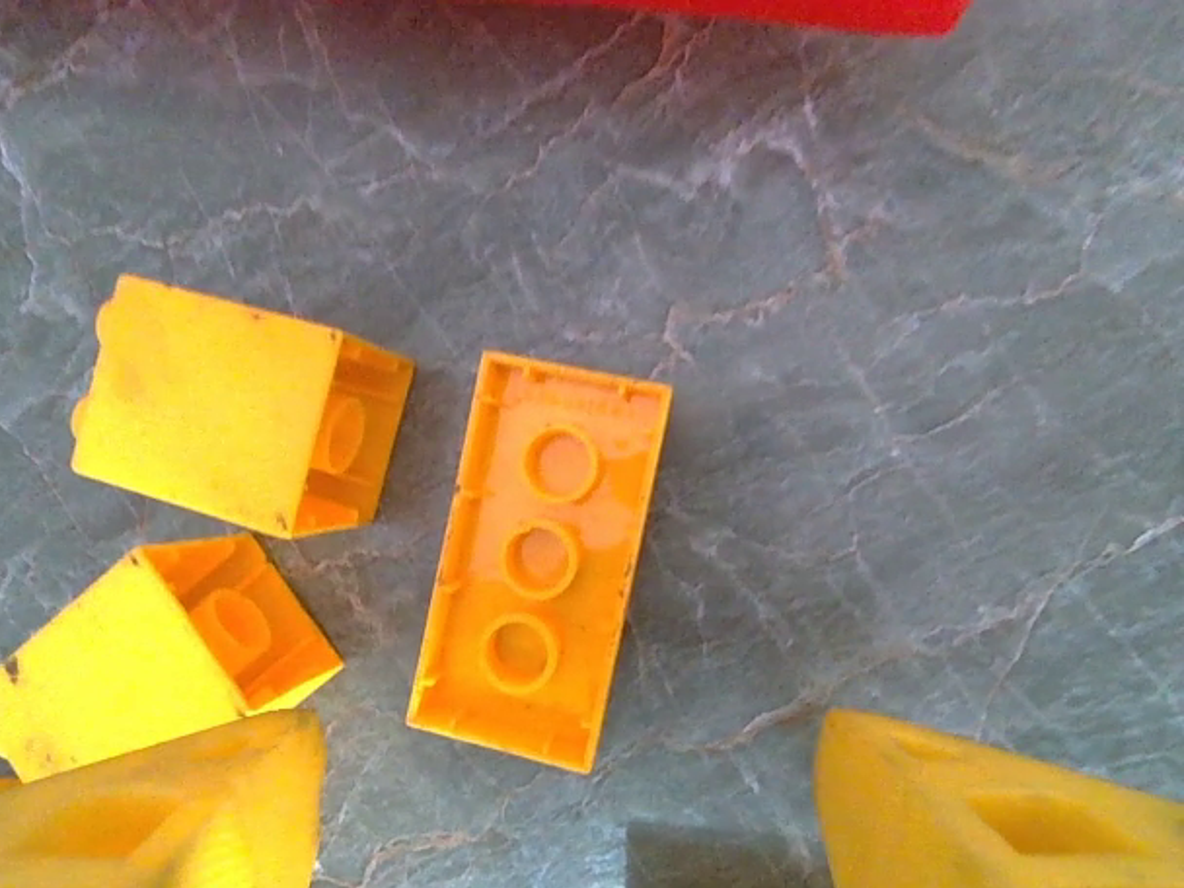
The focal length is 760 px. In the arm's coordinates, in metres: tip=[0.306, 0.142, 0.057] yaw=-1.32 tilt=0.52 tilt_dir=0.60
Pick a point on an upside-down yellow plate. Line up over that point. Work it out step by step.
Upside-down yellow plate: pixel (542, 561)
Going straight down, the gripper lands at: (606, 687)
Error right in the picture ≈ -0.010 m
Error up in the picture ≈ 0.020 m
Picture right, in the arm's axes = (cos(yaw), sin(yaw)) = (cos(-1.32), sin(-1.32)) = (0.248, -0.969)
Picture up, in the arm's axes = (-sin(yaw), cos(yaw)) = (0.969, 0.248)
Move = error right · picture right + error up · picture up = -0.010 · (0.248, -0.969) + 0.020 · (0.969, 0.248) = (0.017, 0.015) m
New position = tip + move = (0.306, 0.142) + (0.017, 0.015) = (0.323, 0.157) m
Distance to move = √(0.017² + 0.015²) = 0.023 m
Already lined up (within 0.02 m)? 0.023 ≥ 0.02, so no
